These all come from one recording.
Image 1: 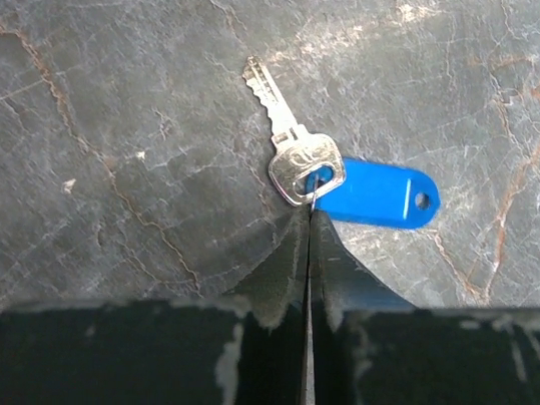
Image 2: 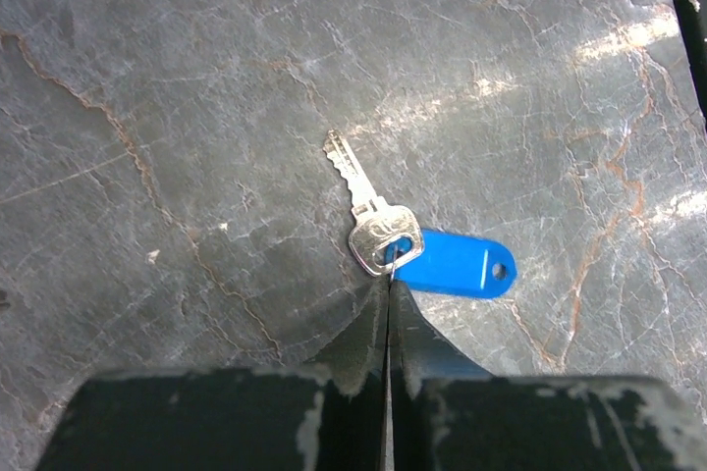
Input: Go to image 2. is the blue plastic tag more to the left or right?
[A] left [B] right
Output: [B]
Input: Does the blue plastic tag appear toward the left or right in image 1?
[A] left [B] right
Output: [B]
